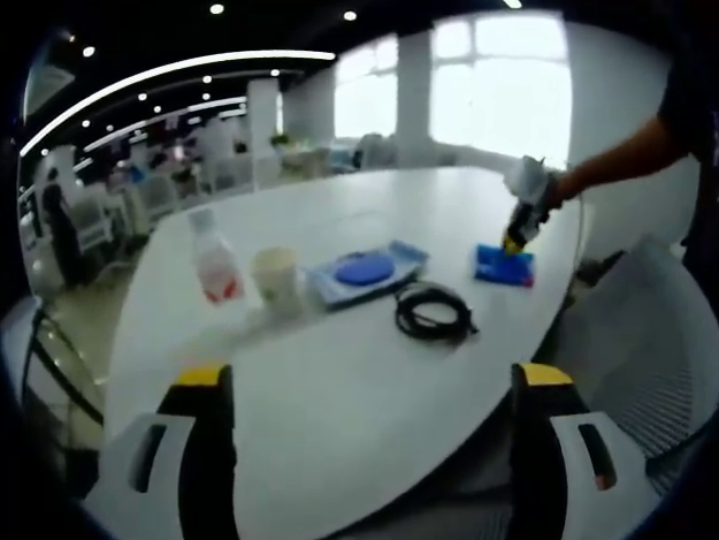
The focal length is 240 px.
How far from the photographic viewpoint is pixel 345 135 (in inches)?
161.70

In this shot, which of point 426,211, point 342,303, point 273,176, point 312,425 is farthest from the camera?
point 273,176

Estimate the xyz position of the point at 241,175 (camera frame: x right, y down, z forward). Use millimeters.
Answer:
(-1156, -905, 2051)

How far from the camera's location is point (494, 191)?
1.08 meters

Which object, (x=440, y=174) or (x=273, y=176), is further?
(x=273, y=176)

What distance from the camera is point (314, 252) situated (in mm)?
508

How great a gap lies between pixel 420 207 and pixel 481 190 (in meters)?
0.53

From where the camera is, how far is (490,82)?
1.75 meters

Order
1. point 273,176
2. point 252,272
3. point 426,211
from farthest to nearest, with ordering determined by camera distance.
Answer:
point 273,176 → point 426,211 → point 252,272

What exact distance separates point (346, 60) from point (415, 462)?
5.11m

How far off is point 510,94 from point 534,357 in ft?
8.86

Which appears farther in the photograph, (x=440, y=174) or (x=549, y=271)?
(x=440, y=174)

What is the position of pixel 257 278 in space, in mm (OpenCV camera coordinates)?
(-135, 11, 304)

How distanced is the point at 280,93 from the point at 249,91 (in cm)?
102.4

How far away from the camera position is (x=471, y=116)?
7.053ft

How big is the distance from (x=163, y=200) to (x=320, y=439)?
8.334 ft

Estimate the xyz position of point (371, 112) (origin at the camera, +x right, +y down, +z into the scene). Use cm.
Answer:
(16.8, -259.5, 343.7)

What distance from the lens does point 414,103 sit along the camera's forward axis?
261.2 centimetres

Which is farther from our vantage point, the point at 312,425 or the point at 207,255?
the point at 207,255

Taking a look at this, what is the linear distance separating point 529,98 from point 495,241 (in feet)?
7.50

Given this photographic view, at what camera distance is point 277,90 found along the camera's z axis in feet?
14.34

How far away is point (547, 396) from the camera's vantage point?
6.2cm

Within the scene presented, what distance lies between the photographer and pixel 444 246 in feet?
1.73
